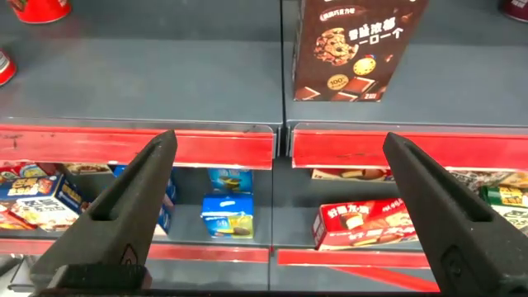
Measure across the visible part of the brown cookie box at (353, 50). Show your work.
True span ~ 8.8 cm
Opposite edges: (295, 50), (403, 50)
Span in the image = 403 - 295 = 108 px
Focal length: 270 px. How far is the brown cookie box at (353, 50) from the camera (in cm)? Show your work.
Depth = focal length * true span / span in the image = 270 * 8.8 / 108 = 22.0 cm
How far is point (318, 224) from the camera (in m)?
0.531
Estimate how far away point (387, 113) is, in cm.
25.6
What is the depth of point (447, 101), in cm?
26.5
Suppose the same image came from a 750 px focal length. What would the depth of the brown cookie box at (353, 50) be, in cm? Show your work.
Depth = focal length * true span / span in the image = 750 * 8.8 / 108 = 61.1 cm
